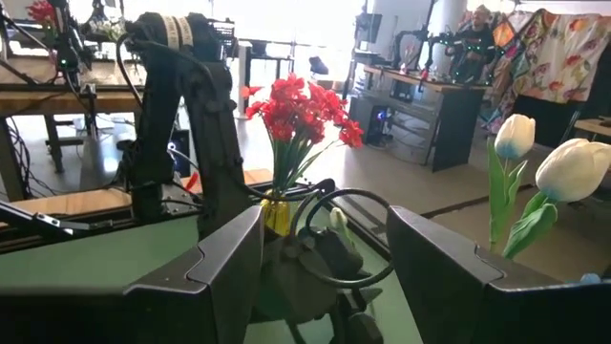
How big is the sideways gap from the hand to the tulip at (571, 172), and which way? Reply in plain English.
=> Roughly 16.7 cm right.
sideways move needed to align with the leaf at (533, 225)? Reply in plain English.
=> From here, 16.3 cm right.
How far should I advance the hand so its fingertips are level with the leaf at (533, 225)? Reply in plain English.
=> About 10.7 cm.
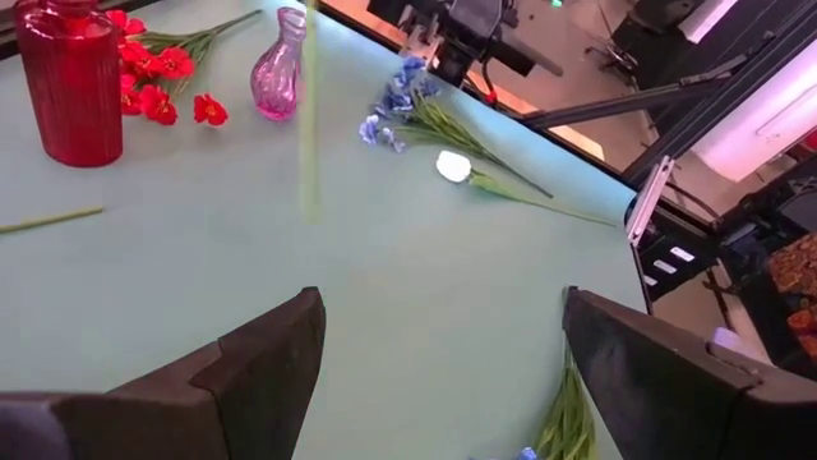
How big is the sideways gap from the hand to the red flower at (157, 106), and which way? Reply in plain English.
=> Roughly 24.8 cm left.
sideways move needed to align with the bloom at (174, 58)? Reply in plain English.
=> From here, 24.5 cm left.
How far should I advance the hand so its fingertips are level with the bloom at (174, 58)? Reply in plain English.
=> About 33.9 cm.
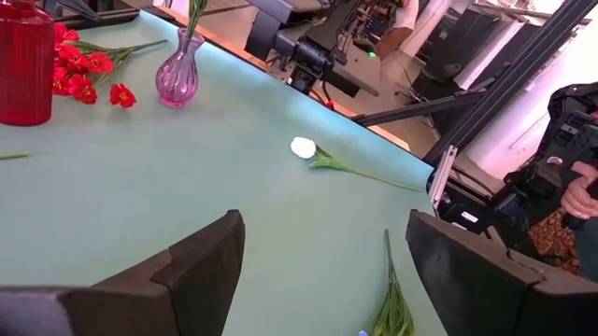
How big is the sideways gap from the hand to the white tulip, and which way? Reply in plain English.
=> Roughly 1.1 cm left.
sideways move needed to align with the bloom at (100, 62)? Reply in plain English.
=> From here, 28.3 cm left.
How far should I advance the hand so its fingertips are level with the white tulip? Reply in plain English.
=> About 42.2 cm.
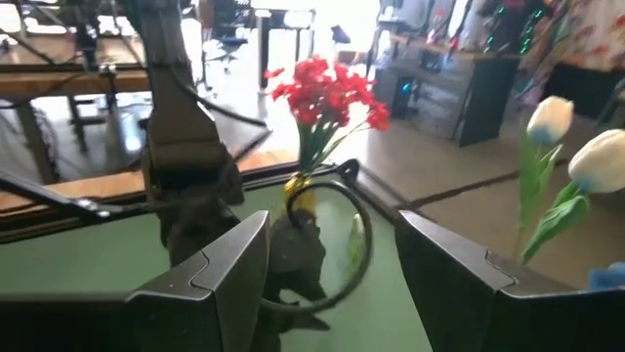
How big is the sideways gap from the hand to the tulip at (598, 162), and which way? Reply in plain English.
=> Roughly 18.0 cm right.
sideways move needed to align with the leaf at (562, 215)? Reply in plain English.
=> From here, 18.1 cm right.
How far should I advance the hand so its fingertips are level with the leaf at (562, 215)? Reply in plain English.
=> About 11.6 cm.
